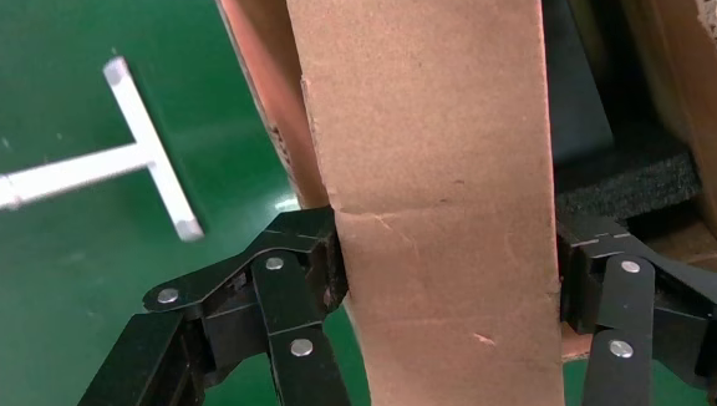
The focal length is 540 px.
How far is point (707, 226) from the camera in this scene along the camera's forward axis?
47.7 centimetres

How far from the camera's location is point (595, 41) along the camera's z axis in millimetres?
586

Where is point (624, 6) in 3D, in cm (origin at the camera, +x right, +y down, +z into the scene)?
(25.6, -18.9, 49.6)

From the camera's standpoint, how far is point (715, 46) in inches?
11.51

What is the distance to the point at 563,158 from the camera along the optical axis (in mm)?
555

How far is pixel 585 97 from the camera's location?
1.737 feet

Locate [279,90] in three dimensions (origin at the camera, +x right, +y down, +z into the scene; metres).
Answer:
(-0.056, -0.081, 0.388)

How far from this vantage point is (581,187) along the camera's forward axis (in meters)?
0.470

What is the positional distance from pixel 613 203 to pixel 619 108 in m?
0.177

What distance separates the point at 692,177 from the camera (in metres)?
0.441

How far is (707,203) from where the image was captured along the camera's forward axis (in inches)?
17.61

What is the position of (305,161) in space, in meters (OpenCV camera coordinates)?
(-0.037, -0.030, 0.393)

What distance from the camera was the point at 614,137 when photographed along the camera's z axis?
0.555 meters
